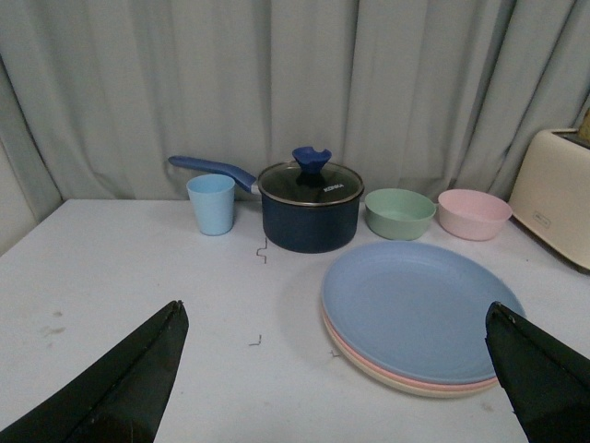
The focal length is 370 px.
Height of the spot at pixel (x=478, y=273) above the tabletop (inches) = 1.5
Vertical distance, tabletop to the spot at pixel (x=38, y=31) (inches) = 11.7
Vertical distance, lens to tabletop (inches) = 12.7
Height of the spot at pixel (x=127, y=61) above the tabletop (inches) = 10.2
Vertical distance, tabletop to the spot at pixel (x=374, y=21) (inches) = 12.4
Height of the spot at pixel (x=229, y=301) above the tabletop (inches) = 0.0
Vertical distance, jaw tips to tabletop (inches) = 9.9
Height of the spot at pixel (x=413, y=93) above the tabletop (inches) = 8.3
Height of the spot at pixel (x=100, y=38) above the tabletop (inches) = 11.4
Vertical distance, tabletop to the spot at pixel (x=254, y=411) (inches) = 0.0
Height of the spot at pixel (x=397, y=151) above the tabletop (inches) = 4.5
